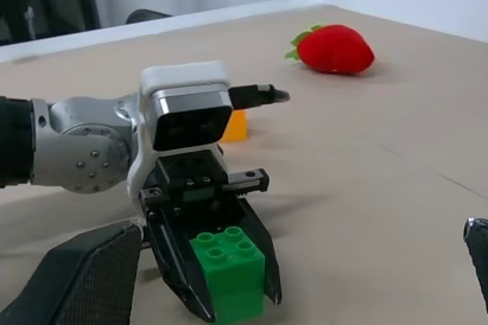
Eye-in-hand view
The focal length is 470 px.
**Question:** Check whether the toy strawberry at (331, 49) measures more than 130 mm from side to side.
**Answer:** nope

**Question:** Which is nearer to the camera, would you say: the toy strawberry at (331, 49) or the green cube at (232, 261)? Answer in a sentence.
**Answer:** The green cube is the nearer one.

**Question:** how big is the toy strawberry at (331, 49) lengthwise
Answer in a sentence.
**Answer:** I make the toy strawberry at (331, 49) about 99 mm.

